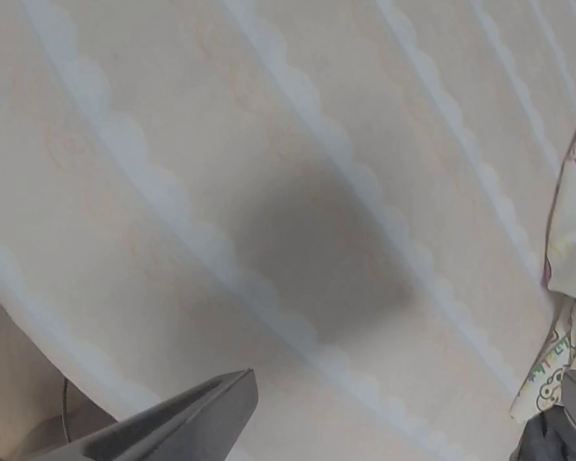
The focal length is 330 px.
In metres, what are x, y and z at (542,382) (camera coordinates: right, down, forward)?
(0.203, 0.135, 0.210)

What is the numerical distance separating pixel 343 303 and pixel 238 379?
0.087 metres

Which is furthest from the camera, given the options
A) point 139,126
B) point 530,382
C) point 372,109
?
point 530,382

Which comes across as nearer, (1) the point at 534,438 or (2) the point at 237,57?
(2) the point at 237,57

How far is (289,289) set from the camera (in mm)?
161

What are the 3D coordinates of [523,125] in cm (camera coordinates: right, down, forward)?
(16.7, -7.9, 19.5)

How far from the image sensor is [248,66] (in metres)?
0.146

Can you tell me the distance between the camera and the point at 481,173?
0.616 ft

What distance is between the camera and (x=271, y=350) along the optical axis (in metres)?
0.161

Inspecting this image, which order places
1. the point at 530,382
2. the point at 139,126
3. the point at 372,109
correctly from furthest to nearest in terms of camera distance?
1. the point at 530,382
2. the point at 372,109
3. the point at 139,126

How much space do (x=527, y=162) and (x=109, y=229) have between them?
260mm

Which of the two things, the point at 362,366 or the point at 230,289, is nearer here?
the point at 230,289

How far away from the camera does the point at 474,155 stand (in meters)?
0.185

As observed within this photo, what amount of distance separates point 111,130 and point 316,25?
106 mm

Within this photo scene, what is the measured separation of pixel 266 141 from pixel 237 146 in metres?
0.013

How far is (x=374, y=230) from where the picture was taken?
0.561 ft

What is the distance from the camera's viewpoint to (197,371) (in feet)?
0.502

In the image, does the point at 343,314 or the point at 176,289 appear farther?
the point at 343,314

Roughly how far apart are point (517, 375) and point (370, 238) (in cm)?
19.1

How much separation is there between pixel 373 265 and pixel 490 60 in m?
0.164

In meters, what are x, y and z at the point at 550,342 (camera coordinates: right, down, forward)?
(0.219, 0.104, 0.220)

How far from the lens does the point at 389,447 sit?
7.33 inches

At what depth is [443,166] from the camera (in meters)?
0.179
